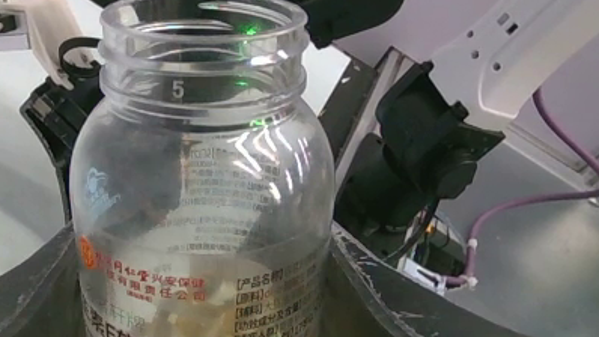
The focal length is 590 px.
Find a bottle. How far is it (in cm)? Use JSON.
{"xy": [202, 170], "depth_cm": 9.6}
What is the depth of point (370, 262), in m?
0.109
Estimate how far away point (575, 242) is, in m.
0.649
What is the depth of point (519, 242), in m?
0.610
